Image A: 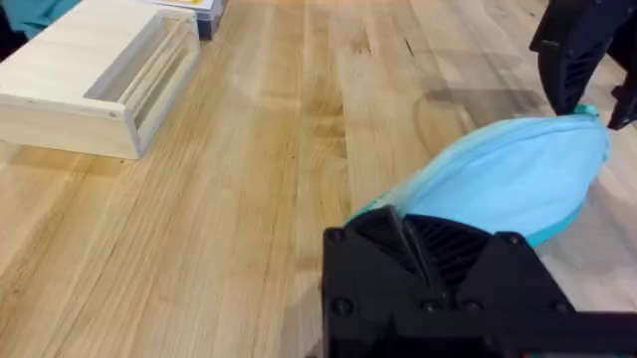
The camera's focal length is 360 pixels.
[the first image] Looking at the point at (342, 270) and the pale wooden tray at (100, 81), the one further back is the pale wooden tray at (100, 81).
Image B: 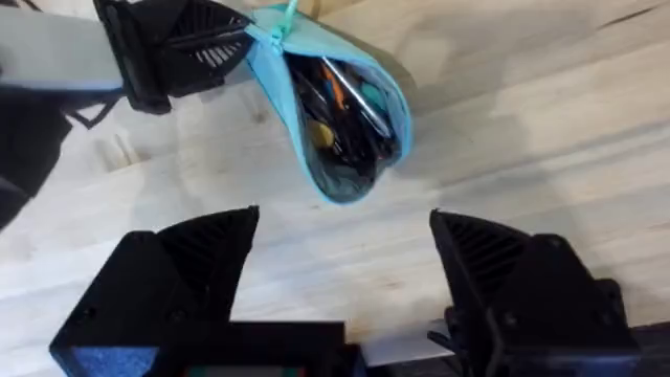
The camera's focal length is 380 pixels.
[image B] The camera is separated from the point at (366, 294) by 50.4 cm.
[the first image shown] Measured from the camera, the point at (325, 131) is 36.4 cm away.
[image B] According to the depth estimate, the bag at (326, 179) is 40.1 cm from the camera.
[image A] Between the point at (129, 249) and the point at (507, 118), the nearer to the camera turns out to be the point at (129, 249).
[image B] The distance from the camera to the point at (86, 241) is 56.7 cm.
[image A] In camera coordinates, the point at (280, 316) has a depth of 23.4 cm.
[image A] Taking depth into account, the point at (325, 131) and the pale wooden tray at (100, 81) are 19.9 cm apart.
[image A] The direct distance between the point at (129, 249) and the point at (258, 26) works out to 36.1 cm.
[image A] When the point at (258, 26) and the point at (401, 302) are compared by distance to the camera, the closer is the point at (401, 302).
